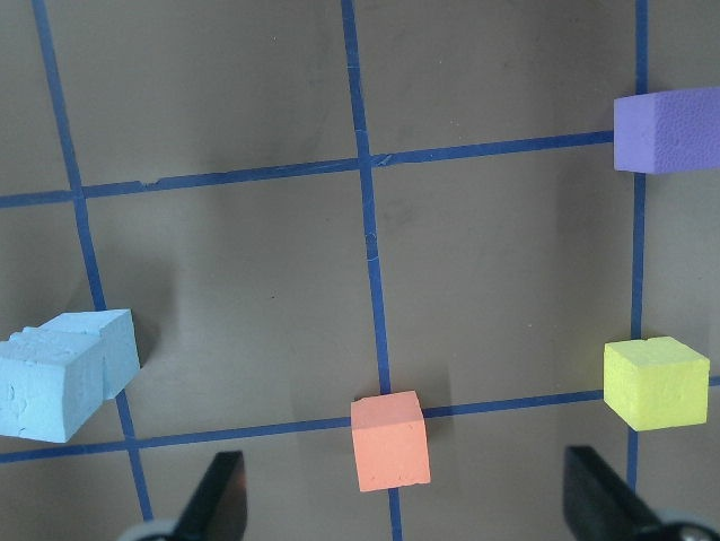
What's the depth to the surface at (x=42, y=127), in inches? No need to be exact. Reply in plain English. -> From where the picture was taken, the surface at (x=42, y=127) is about 17 in away.
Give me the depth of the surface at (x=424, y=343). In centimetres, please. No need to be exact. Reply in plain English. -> The distance from the camera to the surface at (x=424, y=343) is 48 cm.
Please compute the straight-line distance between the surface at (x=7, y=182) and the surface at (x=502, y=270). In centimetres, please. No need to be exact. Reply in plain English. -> Going straight from the surface at (x=7, y=182) to the surface at (x=502, y=270) covers 43 cm.
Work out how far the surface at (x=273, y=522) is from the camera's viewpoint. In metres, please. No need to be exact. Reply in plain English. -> Seen from the camera, the surface at (x=273, y=522) lies at a depth of 0.52 m.
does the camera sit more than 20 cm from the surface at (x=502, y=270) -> Yes
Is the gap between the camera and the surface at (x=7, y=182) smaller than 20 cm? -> No
